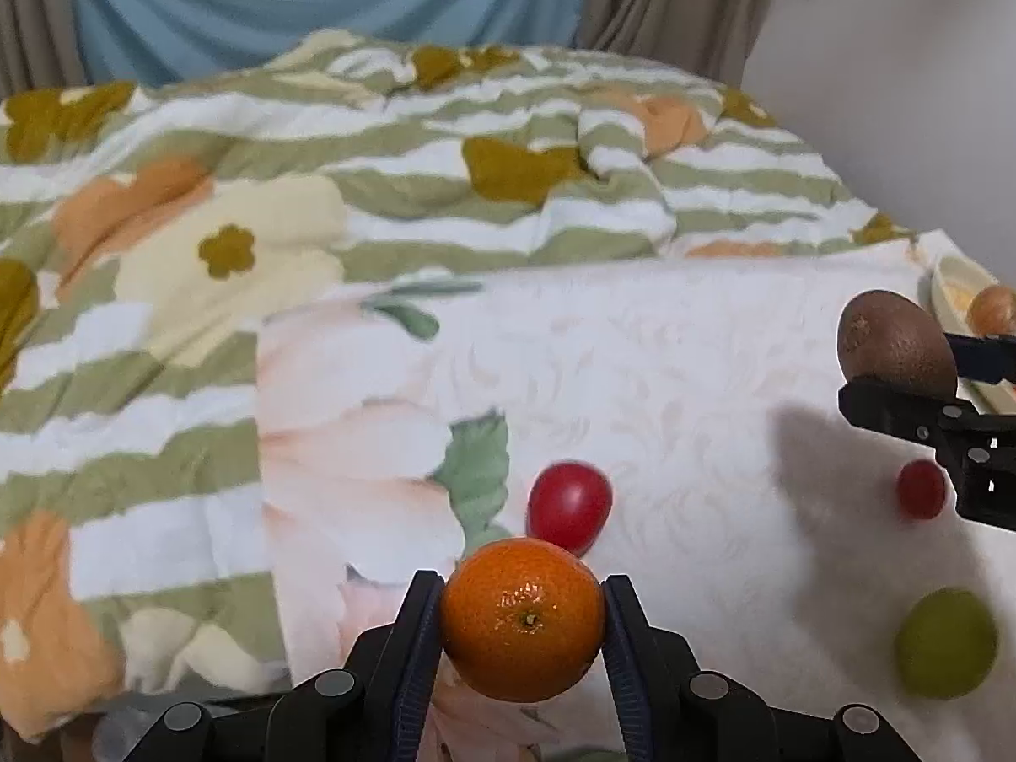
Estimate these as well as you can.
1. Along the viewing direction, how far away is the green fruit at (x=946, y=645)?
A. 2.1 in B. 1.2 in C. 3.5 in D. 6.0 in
D. 6.0 in
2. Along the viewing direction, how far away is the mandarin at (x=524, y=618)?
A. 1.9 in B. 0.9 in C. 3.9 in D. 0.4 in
C. 3.9 in
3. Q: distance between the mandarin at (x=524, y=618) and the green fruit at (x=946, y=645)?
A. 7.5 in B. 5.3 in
A. 7.5 in
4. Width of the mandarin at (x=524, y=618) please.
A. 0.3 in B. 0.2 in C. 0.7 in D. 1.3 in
D. 1.3 in
